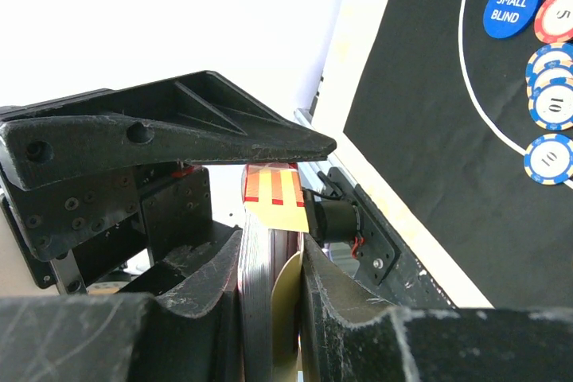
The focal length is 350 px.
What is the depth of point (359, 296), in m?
0.080
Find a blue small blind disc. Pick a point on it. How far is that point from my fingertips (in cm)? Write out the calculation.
Where the fingertips would meet: pixel (272, 257), depth ≈ 14.8 cm
Blue small blind disc: pixel (508, 16), depth ≈ 29.5 cm
Ahead = object depth - fingertip depth = 29.5 - 14.8 = 14.7 cm
Right of the fingertips ≈ 20.2 cm
Down from the fingertips ≈ -18.1 cm
Total distance = √(ahead² + right² + down²) = √(14.7² + 20.2² + (-18.1)²) = 30.9 cm
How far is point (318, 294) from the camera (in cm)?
8.3
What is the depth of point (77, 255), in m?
0.158
